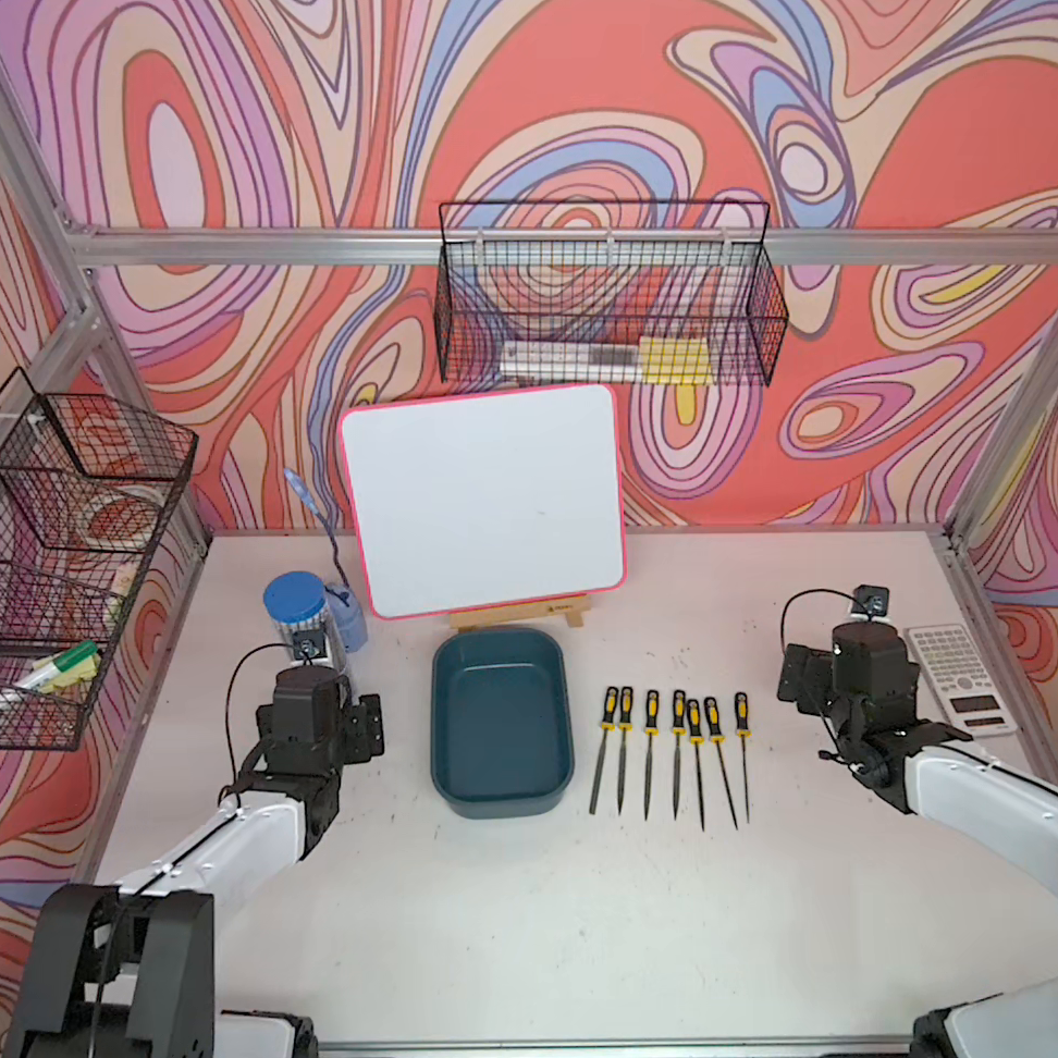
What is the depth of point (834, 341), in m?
1.03
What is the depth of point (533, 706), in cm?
102.2
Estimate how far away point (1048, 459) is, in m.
1.05
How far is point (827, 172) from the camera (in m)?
0.88
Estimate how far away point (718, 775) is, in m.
0.97
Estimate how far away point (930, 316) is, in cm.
100.1
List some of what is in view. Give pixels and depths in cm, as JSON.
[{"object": "white board pink frame", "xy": [496, 500], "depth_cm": 104.5}, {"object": "yellow item in basket", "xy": [681, 355], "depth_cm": 92.4}]
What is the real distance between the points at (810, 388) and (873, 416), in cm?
10.9
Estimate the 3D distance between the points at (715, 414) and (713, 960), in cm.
70.1
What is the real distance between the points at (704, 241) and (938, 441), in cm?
49.9
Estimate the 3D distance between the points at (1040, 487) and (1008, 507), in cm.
8.0
